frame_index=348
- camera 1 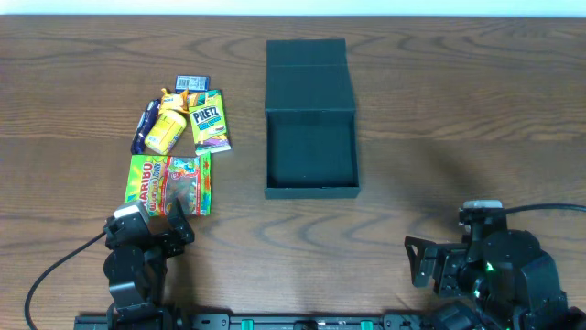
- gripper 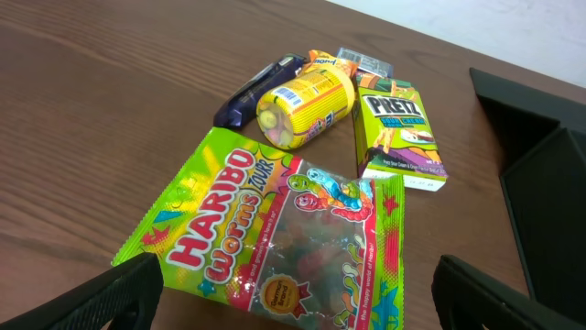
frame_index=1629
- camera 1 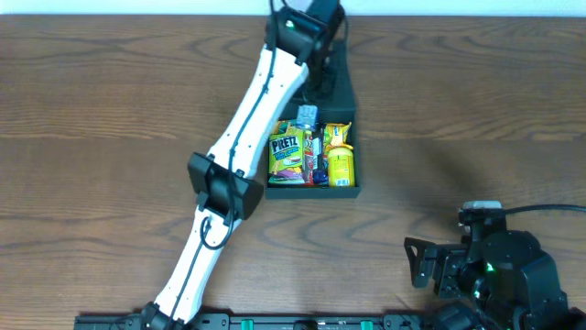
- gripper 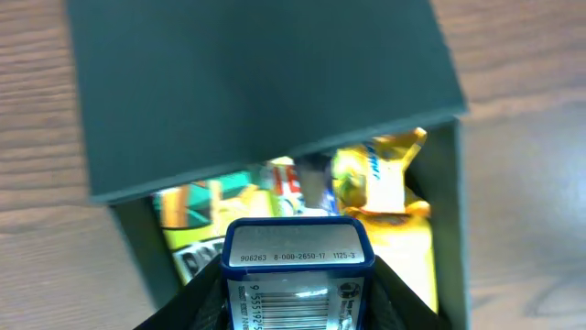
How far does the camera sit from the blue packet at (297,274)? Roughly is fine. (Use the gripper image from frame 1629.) 8 cm
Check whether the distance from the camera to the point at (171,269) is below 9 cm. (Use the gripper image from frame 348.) nope
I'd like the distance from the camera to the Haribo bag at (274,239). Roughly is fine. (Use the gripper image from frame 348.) 21 cm
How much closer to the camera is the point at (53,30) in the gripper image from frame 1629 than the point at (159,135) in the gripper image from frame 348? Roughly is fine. 7 cm
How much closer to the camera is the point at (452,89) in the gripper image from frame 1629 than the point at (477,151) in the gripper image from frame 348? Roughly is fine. 19 cm
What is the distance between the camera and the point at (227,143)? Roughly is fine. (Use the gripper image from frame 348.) 27 cm
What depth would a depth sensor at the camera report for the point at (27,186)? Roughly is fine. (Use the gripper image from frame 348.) 22 cm
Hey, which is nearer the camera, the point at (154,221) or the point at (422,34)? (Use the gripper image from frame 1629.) the point at (422,34)
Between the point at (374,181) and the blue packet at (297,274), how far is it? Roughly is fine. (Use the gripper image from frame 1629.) 13 cm
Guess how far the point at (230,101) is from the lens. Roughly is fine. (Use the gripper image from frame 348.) 28 cm
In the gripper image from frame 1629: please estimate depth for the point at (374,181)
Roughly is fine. 20 cm
